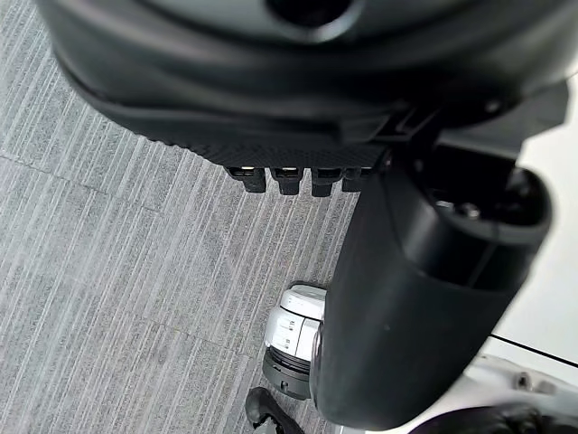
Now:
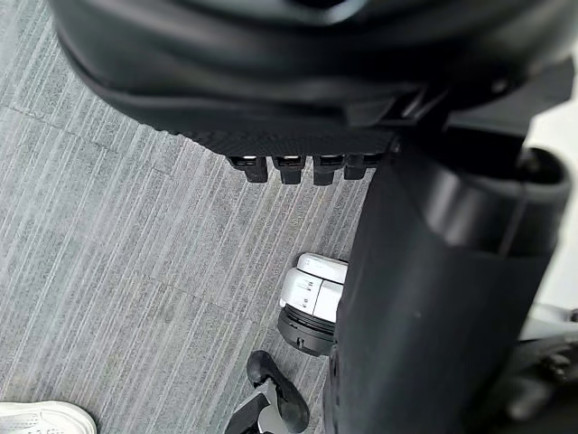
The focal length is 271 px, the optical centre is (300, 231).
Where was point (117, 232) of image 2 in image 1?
[108, 273]
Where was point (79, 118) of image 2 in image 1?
[68, 163]
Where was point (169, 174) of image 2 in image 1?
[159, 211]
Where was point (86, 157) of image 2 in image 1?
[75, 200]
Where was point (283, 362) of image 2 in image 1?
[283, 397]
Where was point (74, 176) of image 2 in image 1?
[63, 219]
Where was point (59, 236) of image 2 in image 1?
[48, 281]
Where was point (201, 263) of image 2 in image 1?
[194, 299]
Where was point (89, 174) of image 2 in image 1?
[79, 216]
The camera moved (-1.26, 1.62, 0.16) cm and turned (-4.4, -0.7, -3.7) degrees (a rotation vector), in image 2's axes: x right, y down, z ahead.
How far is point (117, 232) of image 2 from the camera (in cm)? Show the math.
Same point in image 1: (108, 273)
Lens distortion: small
Corrected for the turn = (108, 273) rotated by (4.4, 0.7, 3.7) degrees = (113, 240)
Disparity in y = 240 - 232 = 8 px, too small to triangulate
Estimated depth ≈ 61.8 cm
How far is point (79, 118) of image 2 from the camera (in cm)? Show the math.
Same point in image 1: (68, 163)
Lens distortion: small
Corrected for the turn = (68, 163) rotated by (4.4, 0.7, 3.7) degrees = (74, 126)
Disparity in y = 126 - 118 = 8 px, too small to triangulate
Estimated depth ≈ 61.4 cm
